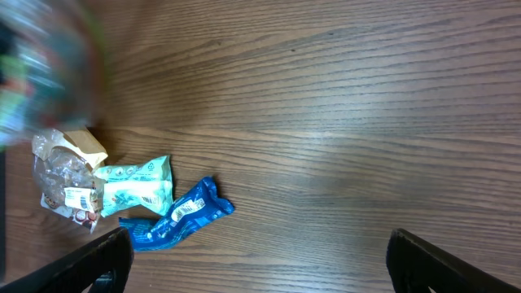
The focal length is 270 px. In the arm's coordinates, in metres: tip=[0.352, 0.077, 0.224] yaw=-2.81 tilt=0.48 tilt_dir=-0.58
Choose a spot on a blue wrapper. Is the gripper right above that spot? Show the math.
Blue wrapper: at (199, 207)
Where the gripper would land: (317, 164)
Error right in the image ≈ -0.142 m
Error up in the image ≈ -0.059 m
Image right, in the arm's axes = (cos(yaw), sin(yaw)) = (cos(-2.81), sin(-2.81)) = (-0.946, -0.326)
Image up, in the arm's axes = (-sin(yaw), cos(yaw)) = (0.326, -0.946)
Move = error right × image right + error up × image up = -0.142 × (-0.946, -0.326) + (-0.059) × (0.326, -0.946) = (0.115, 0.102) m
Target = tip + move = (0.352, 0.077) + (0.115, 0.102) = (0.467, 0.179) m
Distance to move = √(0.115² + 0.102²) = 0.154 m
Lined up (within 0.02 m)? 0.154 ≥ 0.02, so no
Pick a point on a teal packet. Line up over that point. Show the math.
Teal packet: at (138, 185)
Where the gripper would land: (317, 164)
Error right in the image ≈ -0.236 m
Error up in the image ≈ -0.038 m
Image right, in the arm's axes = (cos(yaw), sin(yaw)) = (cos(-2.81), sin(-2.81)) = (-0.946, -0.326)
Image up, in the arm's axes = (-sin(yaw), cos(yaw)) = (0.326, -0.946)
Move = error right × image right + error up × image up = -0.236 × (-0.946, -0.326) + (-0.038) × (0.326, -0.946) = (0.211, 0.113) m
Target = tip + move = (0.352, 0.077) + (0.211, 0.113) = (0.563, 0.190) m
Distance to move = √(0.211² + 0.113²) = 0.239 m
Lined up before moving (within 0.02 m)? 0.239 ≥ 0.02, so no
